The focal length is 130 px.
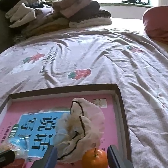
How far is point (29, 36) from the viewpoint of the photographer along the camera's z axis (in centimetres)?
116.7

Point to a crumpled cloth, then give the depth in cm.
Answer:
(84, 129), 17.5 cm

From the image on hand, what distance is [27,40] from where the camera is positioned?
3.204ft

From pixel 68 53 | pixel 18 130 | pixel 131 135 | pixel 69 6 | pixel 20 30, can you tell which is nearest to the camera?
pixel 131 135

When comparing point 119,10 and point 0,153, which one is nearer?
point 0,153

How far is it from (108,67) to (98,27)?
0.70 metres

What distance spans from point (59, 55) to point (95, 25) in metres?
0.69

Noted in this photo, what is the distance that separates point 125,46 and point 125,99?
1.078 feet

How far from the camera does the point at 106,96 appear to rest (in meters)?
0.30

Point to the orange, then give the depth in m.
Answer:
(95, 161), 0.149 m

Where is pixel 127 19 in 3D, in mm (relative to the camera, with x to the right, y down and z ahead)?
(492, -797, 1351)

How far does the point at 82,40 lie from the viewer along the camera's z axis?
0.67 meters

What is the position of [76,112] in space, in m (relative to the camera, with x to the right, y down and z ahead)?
(-0.012, 0.046, 0.211)

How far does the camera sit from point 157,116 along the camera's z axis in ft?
0.76

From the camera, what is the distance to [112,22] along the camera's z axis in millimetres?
1128

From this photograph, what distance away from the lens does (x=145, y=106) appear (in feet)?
0.86

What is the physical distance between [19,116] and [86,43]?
0.47 m

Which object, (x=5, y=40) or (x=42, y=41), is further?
(x=5, y=40)

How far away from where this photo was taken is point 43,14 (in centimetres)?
110.5
